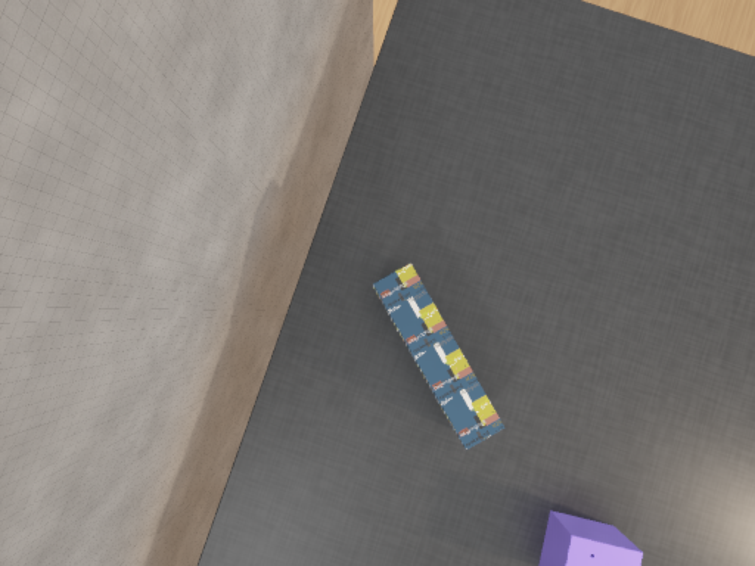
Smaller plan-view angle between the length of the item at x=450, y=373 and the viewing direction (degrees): 26
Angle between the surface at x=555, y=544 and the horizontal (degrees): 90
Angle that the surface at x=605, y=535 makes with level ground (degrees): 90
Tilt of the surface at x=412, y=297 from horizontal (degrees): 0
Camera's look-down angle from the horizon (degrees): 86
